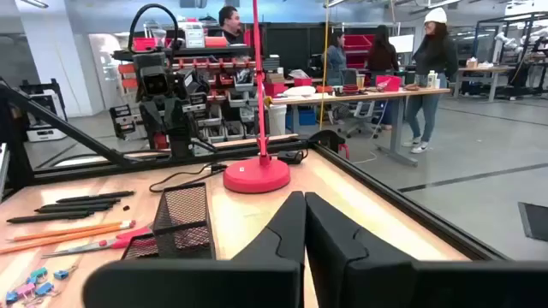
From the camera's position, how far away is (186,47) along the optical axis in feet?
6.873

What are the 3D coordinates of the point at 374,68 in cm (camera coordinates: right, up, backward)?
(119.8, 105.3, -332.1)

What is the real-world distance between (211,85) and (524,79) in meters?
5.749

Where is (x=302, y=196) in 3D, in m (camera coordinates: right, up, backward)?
(0.010, -0.015, -0.102)

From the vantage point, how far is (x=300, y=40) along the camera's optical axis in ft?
13.586

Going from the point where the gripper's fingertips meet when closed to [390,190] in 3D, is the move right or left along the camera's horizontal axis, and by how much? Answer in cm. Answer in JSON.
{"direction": "right", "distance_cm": 20.5}

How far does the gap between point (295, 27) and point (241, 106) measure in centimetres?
246.0

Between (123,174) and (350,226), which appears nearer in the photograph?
(350,226)

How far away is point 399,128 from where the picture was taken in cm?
293.5

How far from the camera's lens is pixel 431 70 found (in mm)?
2622

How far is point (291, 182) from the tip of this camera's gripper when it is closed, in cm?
49.2

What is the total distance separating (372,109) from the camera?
11.804 feet

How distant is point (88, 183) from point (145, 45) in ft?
6.125

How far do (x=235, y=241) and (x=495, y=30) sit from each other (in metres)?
6.100

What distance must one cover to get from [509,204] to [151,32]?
3.174 metres

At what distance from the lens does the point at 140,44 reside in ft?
7.081

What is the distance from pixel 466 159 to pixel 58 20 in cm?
589.6

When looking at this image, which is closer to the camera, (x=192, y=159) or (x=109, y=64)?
(x=192, y=159)

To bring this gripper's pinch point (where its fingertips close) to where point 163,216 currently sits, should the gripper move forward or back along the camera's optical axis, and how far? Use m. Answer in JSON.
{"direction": "forward", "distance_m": 0.219}

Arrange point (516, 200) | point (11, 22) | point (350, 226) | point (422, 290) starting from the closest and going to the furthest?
point (422, 290) → point (350, 226) → point (516, 200) → point (11, 22)

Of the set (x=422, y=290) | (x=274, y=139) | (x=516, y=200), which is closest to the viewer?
(x=422, y=290)

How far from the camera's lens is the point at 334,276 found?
0.067m

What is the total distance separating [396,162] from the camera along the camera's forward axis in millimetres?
2861

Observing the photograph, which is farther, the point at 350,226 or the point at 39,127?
the point at 39,127

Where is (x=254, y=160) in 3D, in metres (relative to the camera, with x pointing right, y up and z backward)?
(-0.049, -0.012, -0.653)

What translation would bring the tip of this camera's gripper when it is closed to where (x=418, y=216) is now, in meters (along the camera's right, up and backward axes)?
(0.213, -0.078, -0.321)

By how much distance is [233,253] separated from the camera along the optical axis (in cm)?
38.2
